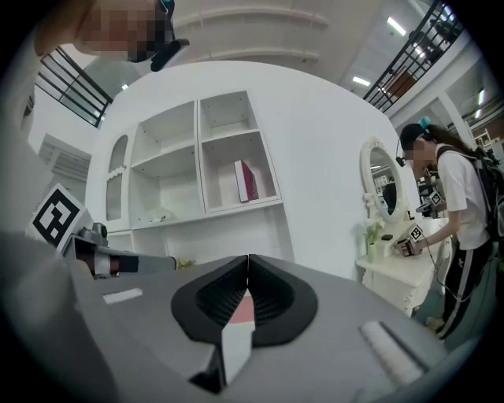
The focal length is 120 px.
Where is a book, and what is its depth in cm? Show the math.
Location: (247, 188)
Edges: (241, 159), (250, 201)
Size in the image = √((250 - 241)² + (201 - 159)²) = 43 px
Actual size ≈ 16.3 cm
Distance from the camera = focal length · actual size / size in the image = 120 · 16.3 / 43 = 45.5 cm
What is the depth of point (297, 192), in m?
0.655
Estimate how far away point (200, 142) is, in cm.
46.0
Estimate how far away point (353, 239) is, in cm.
60.5
